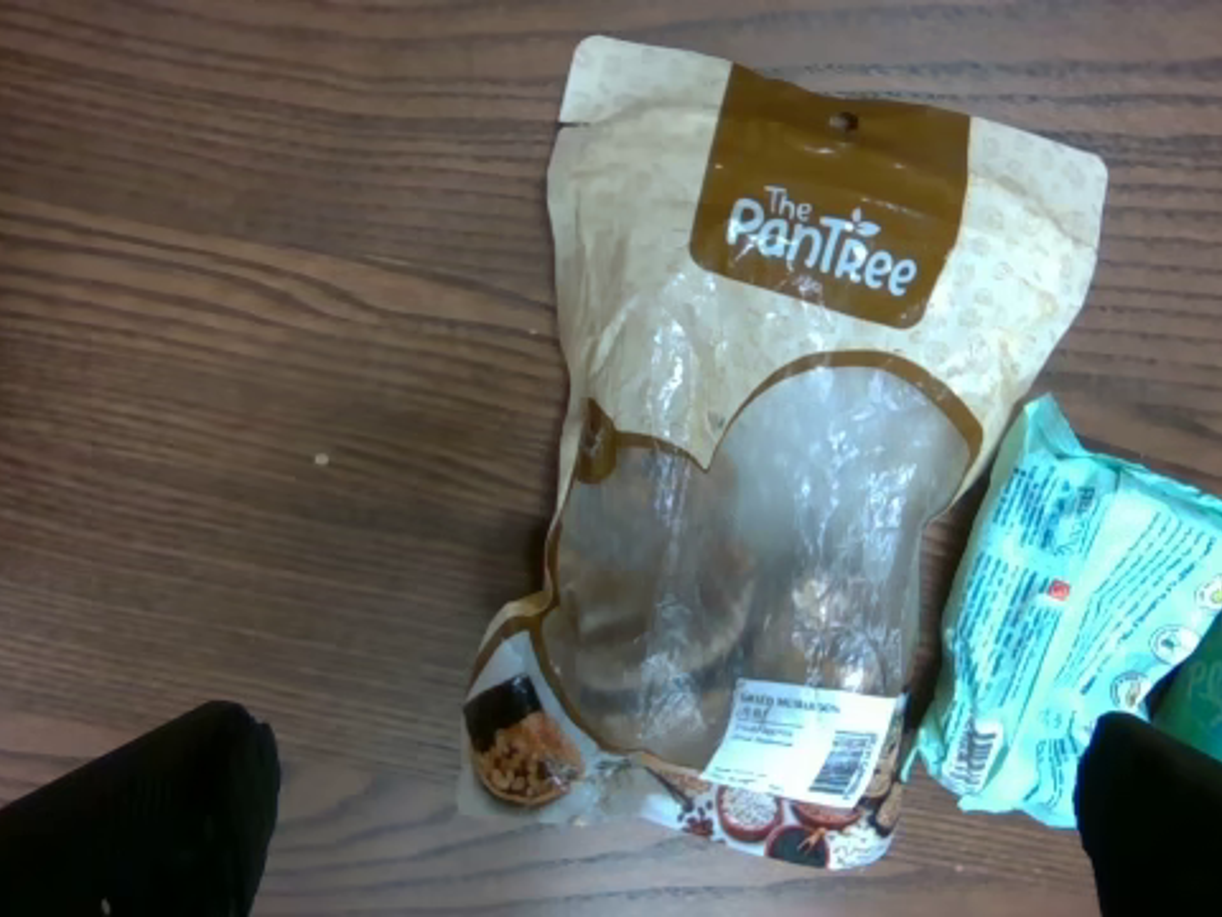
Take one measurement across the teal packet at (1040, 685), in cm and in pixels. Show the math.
Physical size: about 11.0 cm
Edge pixels: (979, 808), (1149, 471)
Size in the image = sqrt((1149 - 979)^2 + (808 - 471)^2) = 377 px
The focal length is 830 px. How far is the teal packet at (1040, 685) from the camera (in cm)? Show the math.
Distance = focal length * physical size / size in the image = 830 * 11.0 / 377 = 24.2 cm
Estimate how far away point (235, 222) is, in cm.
24.0
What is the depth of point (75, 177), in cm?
23.8
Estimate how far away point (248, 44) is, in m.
0.232
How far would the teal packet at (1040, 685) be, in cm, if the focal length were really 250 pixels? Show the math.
Distance = focal length * physical size / size in the image = 250 * 11.0 / 377 = 7.3 cm
